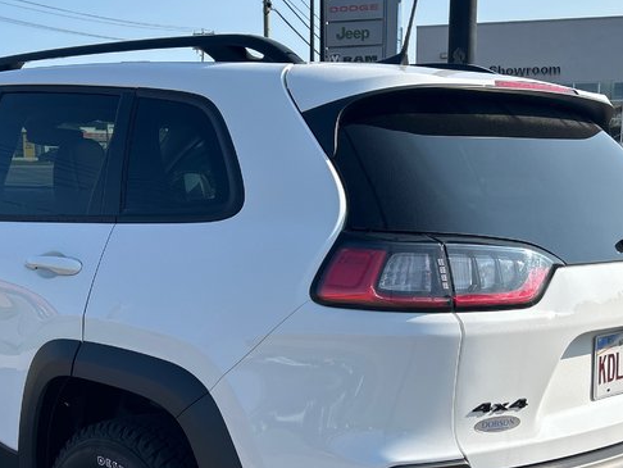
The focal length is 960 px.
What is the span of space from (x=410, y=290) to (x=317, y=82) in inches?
27.5

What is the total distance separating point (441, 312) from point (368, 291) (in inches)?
6.8

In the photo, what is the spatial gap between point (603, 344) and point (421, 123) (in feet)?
2.48

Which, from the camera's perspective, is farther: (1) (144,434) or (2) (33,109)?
(2) (33,109)

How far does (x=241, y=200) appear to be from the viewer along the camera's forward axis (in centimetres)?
252

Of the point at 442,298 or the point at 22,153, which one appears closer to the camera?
the point at 442,298

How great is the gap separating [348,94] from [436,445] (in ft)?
3.08

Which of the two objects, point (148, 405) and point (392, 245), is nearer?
point (392, 245)

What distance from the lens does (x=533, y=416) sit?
7.73ft

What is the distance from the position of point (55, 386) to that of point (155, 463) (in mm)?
590

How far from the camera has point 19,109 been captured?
11.3ft

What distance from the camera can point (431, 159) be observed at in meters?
2.51

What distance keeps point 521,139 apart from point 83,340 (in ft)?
4.55

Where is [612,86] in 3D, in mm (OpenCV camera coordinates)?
(14128, -6845, 46859)

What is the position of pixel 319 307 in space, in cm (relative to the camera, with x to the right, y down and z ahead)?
(2, 17, 223)

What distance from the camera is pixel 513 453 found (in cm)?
230

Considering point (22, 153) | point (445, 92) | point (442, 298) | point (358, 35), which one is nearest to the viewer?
point (442, 298)

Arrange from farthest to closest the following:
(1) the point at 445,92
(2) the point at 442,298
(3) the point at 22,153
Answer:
(3) the point at 22,153 → (1) the point at 445,92 → (2) the point at 442,298

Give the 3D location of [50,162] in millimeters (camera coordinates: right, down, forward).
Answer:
(-879, -240, 3219)

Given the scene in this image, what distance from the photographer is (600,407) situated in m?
2.55

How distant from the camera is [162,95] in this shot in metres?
2.93

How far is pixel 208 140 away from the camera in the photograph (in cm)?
272

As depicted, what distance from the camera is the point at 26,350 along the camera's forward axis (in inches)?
117
